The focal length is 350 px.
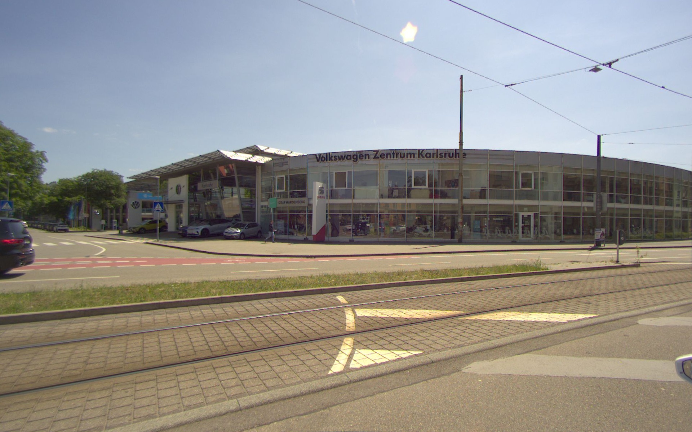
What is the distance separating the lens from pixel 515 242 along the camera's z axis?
2520cm

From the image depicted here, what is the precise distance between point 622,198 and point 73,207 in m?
89.6

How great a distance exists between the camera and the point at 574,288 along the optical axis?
781 centimetres

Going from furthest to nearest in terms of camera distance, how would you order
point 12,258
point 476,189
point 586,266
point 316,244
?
point 476,189, point 316,244, point 586,266, point 12,258

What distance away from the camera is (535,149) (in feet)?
95.3

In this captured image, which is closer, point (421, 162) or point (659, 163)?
point (421, 162)

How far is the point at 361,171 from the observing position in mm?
32425

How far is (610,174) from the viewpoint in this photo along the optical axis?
31509 mm

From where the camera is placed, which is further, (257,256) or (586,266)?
(257,256)

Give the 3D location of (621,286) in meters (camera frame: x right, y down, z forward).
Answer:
(6.22, 1.50, 8.11)

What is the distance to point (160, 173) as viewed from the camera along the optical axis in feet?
145

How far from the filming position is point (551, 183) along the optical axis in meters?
30.2

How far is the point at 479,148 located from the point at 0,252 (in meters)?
28.1

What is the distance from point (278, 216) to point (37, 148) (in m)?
54.6

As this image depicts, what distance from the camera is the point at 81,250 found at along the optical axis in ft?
60.5

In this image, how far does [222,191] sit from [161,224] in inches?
567

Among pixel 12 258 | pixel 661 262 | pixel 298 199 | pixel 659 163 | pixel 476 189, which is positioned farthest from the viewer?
pixel 659 163

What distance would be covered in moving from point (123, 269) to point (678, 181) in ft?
161

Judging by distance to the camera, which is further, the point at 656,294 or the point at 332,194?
the point at 332,194

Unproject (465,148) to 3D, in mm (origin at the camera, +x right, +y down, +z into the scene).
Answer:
(9306, -5437, 28387)

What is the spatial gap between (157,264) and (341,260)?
6.78 m

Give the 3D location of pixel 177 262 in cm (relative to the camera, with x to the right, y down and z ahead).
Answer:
(-633, 156, 1311)

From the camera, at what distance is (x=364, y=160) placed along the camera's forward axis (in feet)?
95.7
